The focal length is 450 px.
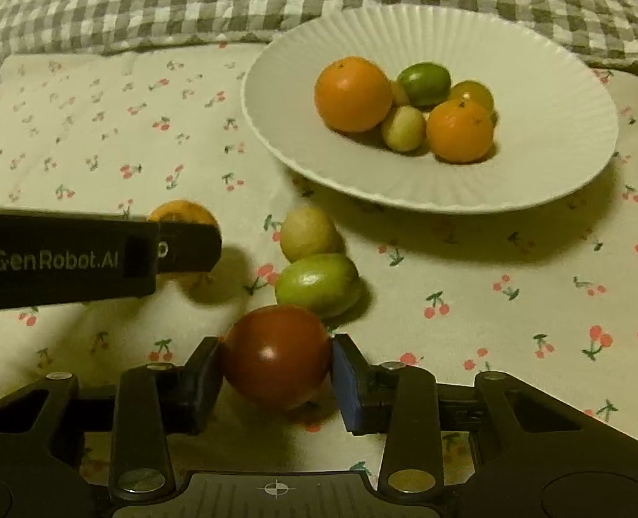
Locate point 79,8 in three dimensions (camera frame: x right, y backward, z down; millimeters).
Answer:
(-235, -365, -250)

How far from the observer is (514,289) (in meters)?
0.187

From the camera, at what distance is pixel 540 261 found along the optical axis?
0.642 ft

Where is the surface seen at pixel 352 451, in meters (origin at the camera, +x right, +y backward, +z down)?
(0.013, -0.153, 0.068)

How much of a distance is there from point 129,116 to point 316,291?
0.219 metres

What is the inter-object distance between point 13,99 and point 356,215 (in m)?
0.365

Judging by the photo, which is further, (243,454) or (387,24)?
(387,24)

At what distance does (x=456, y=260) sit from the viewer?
0.199 m

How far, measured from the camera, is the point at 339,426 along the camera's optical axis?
159mm

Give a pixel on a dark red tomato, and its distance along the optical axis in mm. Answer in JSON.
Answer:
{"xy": [276, 356], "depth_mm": 123}

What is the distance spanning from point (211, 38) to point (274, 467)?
12.83 inches

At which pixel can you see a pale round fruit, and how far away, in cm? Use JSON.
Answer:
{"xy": [308, 234], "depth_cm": 19.4}

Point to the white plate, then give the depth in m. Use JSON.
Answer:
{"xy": [555, 155], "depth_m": 0.204}

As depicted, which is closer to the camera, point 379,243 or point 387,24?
point 379,243

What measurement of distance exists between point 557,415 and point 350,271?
0.113 meters

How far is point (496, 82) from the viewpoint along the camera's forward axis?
26.4 centimetres

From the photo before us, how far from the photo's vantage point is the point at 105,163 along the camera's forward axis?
27.1cm

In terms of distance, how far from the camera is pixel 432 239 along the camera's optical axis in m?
0.207

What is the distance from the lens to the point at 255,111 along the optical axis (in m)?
0.222

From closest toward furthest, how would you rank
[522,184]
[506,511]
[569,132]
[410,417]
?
[506,511] < [410,417] < [522,184] < [569,132]
